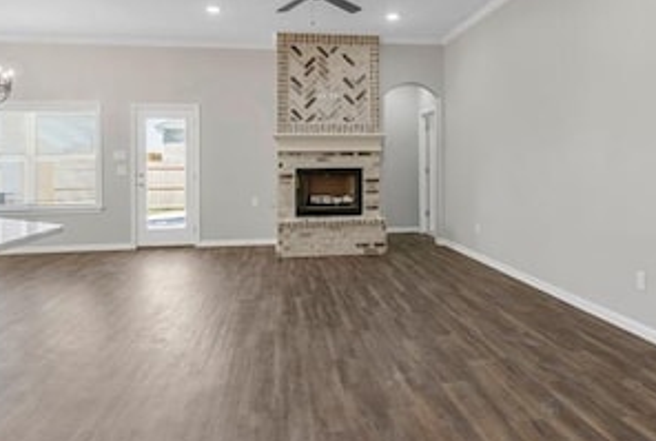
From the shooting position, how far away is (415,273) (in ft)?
19.8

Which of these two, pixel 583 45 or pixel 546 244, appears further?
pixel 546 244

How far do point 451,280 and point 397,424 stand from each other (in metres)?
3.14

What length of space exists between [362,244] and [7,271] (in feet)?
14.2

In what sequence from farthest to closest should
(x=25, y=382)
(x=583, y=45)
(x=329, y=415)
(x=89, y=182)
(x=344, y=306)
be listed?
(x=89, y=182) → (x=344, y=306) → (x=583, y=45) → (x=25, y=382) → (x=329, y=415)

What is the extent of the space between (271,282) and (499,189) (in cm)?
273

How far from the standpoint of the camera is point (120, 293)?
558cm

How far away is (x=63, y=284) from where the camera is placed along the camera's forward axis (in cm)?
604

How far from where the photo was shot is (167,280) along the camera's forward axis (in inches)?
242

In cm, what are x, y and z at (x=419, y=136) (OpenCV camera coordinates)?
(167, -154, 920)

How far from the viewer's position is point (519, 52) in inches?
206

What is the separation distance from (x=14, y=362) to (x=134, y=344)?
28.0 inches

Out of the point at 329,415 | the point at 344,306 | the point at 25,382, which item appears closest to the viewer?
the point at 329,415

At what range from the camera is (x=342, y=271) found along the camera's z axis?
6.28m

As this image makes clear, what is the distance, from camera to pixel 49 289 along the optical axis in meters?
5.85

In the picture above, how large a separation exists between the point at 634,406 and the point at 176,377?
2526 millimetres

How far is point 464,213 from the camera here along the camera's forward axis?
7094 millimetres

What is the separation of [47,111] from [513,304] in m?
6.86

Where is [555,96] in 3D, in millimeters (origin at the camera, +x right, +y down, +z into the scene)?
(2069, -1141, 4566)

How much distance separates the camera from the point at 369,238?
7.22m

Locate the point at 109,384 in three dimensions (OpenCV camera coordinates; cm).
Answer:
(-124, 91, 332)

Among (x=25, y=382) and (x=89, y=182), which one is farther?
(x=89, y=182)

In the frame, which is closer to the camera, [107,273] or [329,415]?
[329,415]
